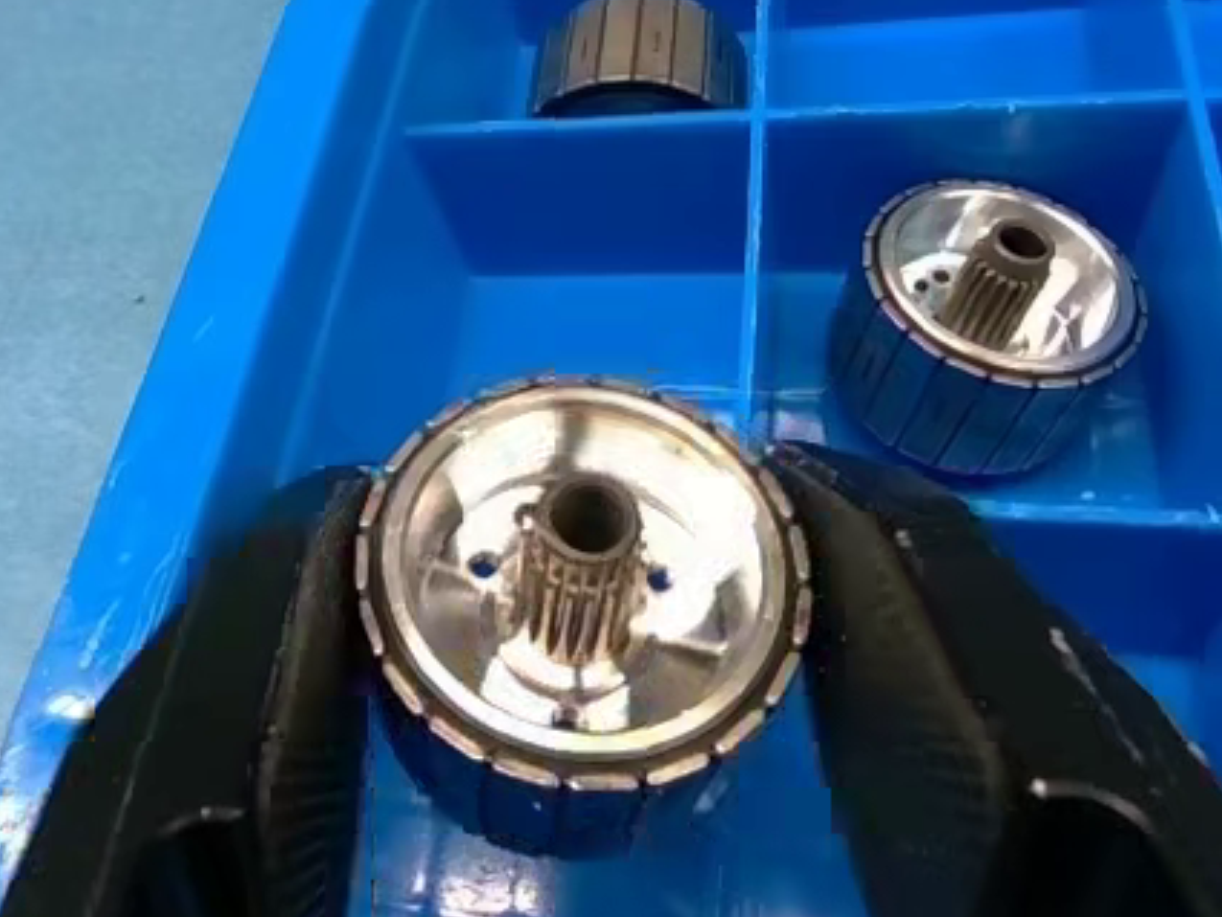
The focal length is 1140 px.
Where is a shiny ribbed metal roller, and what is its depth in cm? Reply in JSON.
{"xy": [990, 314], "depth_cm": 13.9}
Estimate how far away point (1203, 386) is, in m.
0.131
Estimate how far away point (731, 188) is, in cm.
16.4
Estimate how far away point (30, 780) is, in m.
0.096
